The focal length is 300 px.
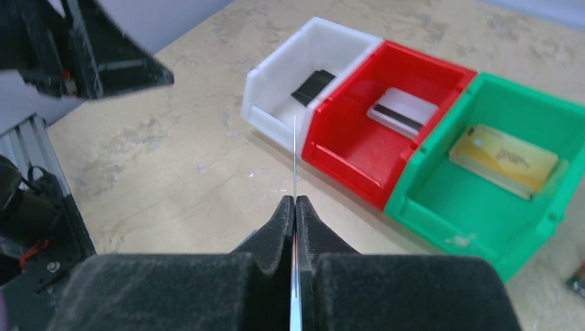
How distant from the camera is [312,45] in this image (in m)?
0.445

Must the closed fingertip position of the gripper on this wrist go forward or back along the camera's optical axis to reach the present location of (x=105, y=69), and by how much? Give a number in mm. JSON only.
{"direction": "forward", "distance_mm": 85}

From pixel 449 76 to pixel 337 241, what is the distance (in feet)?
1.078

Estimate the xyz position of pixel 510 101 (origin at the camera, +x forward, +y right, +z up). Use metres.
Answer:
(0.315, 0.226, 0.073)

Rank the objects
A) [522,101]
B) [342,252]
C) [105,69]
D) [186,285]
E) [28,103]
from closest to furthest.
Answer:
[186,285] → [342,252] → [105,69] → [522,101] → [28,103]

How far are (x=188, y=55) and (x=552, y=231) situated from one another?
2.042 ft

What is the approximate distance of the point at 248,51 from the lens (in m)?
0.562

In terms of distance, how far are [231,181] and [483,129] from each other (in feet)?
1.071

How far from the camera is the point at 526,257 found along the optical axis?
9.46 inches

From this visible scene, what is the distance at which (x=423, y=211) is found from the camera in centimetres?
28.9

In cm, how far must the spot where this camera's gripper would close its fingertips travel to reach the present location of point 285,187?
24.3

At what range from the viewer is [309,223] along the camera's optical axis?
0.337 ft

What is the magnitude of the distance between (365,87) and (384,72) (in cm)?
3.9

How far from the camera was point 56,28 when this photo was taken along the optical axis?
0.214 meters

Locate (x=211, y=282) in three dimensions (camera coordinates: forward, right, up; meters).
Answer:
(0.032, -0.009, -0.012)

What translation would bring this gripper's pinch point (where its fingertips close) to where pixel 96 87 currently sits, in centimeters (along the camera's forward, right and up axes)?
(7.7, -15.2, 7.9)

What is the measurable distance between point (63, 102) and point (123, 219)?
1.215 feet

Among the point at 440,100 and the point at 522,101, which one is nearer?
the point at 522,101

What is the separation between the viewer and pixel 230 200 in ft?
1.316

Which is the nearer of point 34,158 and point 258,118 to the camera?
point 258,118

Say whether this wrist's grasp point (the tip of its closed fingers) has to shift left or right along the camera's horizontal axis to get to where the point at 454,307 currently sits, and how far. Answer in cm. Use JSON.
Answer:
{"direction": "right", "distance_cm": 1.8}

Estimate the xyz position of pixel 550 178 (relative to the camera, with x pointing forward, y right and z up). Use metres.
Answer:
(0.300, 0.256, -0.008)

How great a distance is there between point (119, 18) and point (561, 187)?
744mm

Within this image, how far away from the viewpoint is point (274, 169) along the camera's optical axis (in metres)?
0.411

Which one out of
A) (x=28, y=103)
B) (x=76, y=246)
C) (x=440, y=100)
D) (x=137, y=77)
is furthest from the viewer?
(x=28, y=103)

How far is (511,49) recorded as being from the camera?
429 mm

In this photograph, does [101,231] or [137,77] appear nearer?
[137,77]
